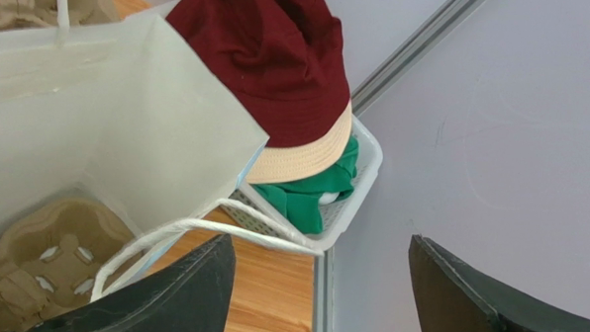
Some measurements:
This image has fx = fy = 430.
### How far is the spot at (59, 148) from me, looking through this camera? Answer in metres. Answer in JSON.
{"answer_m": 0.349}

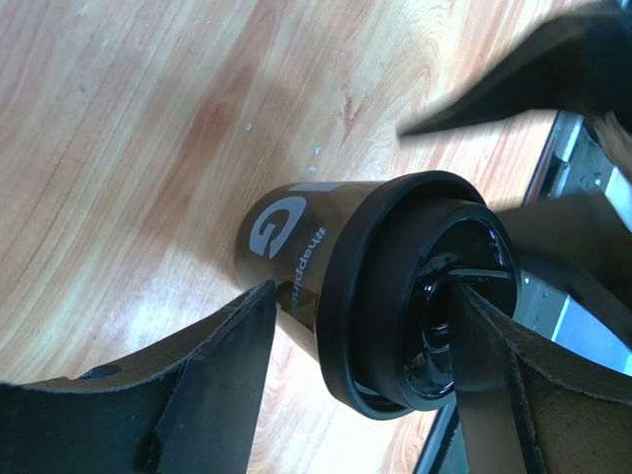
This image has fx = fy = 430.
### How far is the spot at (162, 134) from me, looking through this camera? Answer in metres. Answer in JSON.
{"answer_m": 0.179}

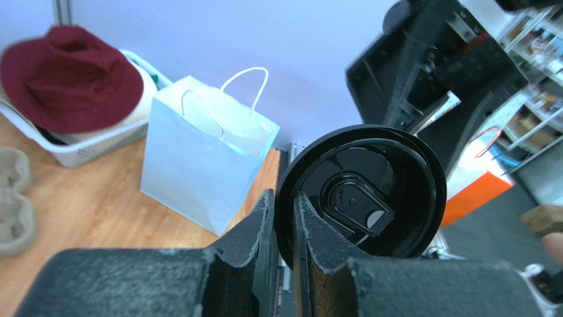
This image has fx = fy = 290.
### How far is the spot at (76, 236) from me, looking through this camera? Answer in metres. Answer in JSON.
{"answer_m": 0.532}

